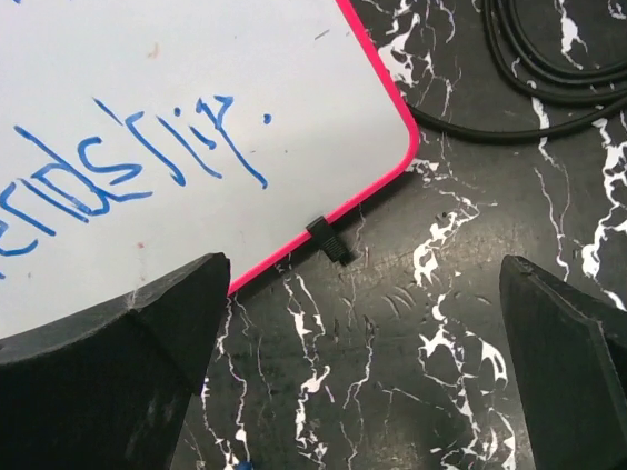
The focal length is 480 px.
the whiteboard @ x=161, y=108 horizontal offset from tool tip - 9.5 centimetres to the left
the whiteboard camera distance - 22.3 centimetres
